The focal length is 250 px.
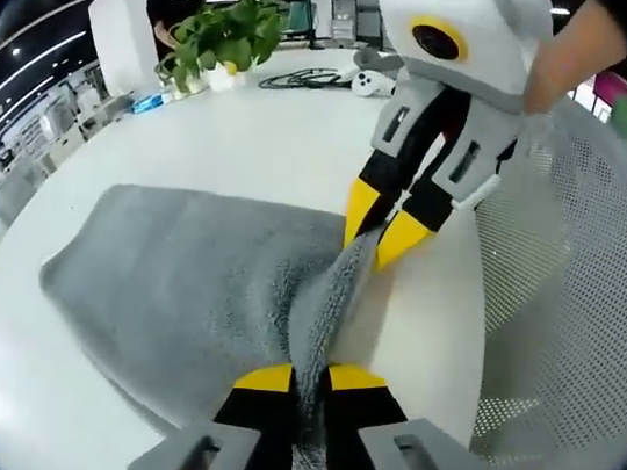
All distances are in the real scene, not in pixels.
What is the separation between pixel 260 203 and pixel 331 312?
0.119 meters

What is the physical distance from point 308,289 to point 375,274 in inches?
2.14

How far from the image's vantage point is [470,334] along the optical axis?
0.133 m

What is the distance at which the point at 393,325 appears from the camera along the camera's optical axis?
144 millimetres

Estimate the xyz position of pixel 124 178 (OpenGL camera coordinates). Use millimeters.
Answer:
(-307, 99, -307)

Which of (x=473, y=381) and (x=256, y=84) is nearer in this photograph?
(x=473, y=381)

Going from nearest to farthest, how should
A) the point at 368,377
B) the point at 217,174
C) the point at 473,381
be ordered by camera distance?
the point at 368,377, the point at 473,381, the point at 217,174

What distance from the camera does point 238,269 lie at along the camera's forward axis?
0.159 meters

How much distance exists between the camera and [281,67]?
2.504ft

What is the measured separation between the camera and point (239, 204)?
207 millimetres

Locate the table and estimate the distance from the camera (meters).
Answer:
[259, 145], 0.310 meters

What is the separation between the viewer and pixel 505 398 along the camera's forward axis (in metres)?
0.094

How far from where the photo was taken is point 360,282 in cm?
14.5

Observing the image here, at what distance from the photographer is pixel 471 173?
106 millimetres

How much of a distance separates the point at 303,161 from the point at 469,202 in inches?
7.84

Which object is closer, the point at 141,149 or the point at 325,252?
the point at 325,252

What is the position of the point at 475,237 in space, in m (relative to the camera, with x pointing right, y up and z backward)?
(0.148, 0.000, -0.191)

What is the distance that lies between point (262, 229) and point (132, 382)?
14.7 cm

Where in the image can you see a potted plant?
(223, 42)
